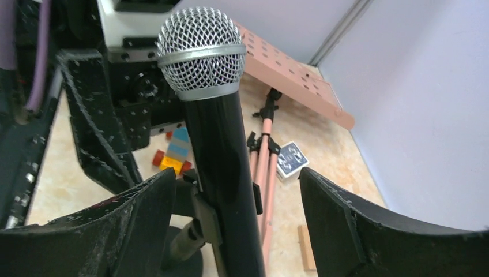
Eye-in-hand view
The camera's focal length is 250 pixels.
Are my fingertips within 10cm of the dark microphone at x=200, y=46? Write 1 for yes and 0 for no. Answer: 1
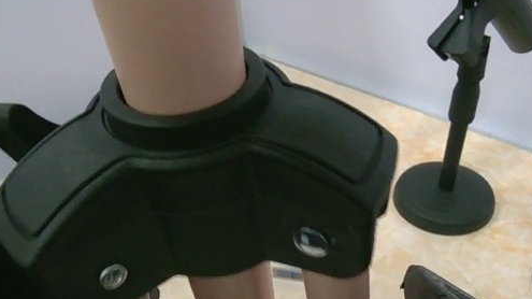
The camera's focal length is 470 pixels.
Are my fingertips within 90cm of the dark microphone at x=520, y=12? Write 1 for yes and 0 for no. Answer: 1
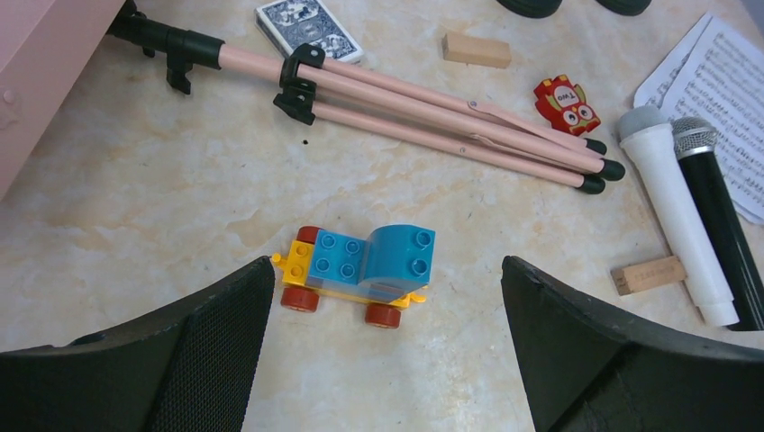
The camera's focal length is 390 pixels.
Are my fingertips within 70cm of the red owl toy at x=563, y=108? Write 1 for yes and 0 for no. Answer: 1
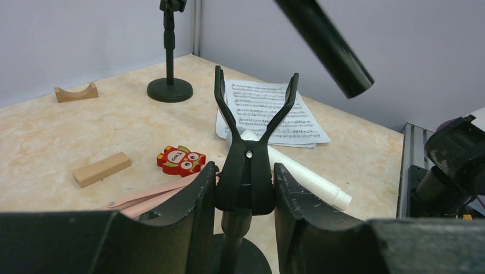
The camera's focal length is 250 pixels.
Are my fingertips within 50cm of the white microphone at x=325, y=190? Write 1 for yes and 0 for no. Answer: 1
